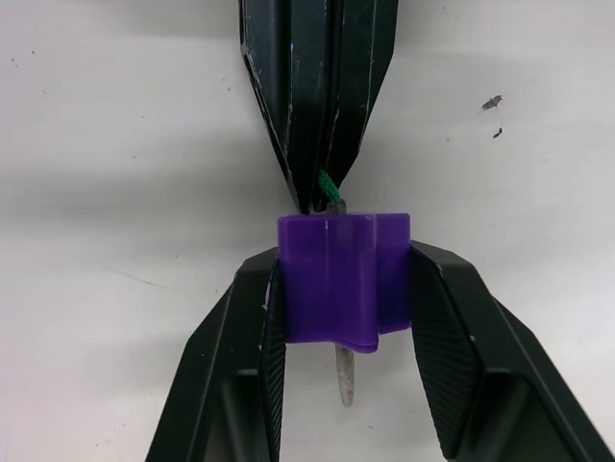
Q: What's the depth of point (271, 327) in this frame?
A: around 6.8 centimeters
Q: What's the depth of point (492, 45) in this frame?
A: around 11.7 centimeters
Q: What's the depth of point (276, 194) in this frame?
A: around 10.3 centimeters
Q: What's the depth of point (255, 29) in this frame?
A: around 7.6 centimeters
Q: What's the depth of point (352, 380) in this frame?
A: around 9.5 centimeters
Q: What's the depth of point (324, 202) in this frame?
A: around 9.7 centimeters
